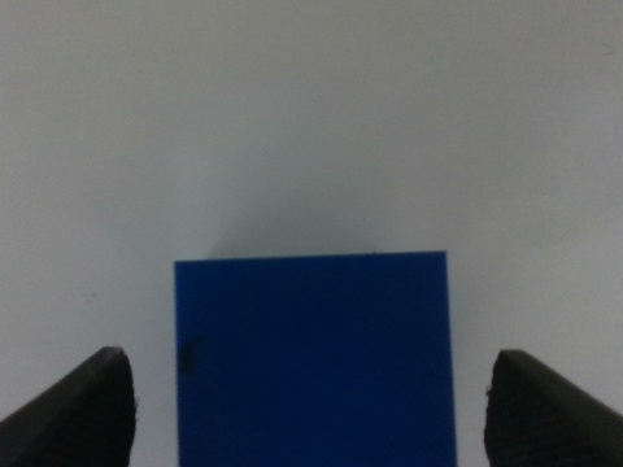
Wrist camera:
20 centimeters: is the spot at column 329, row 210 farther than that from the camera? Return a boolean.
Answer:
false
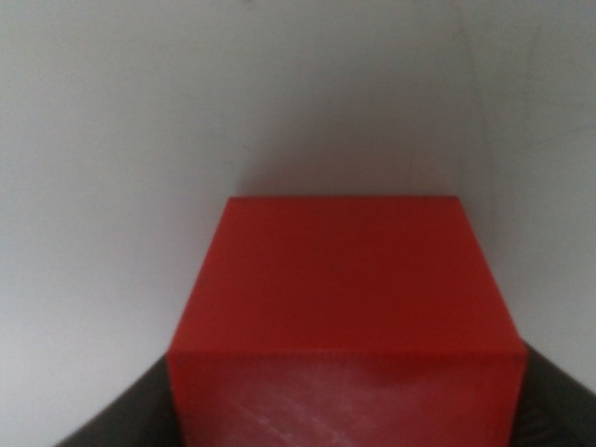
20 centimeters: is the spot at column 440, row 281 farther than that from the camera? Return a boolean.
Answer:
false
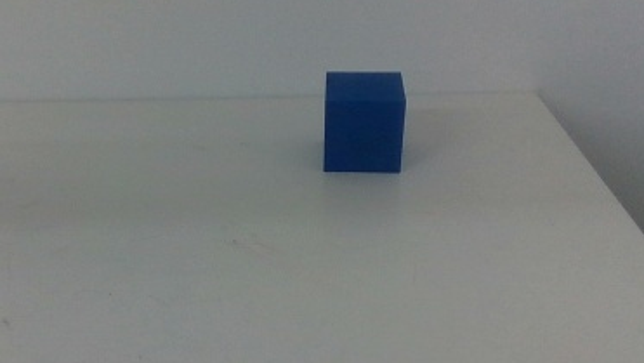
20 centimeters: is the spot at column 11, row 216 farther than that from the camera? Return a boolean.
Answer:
true
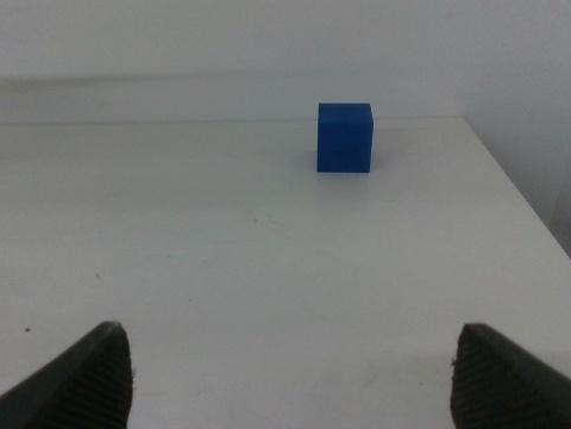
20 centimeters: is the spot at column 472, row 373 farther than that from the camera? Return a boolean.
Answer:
false
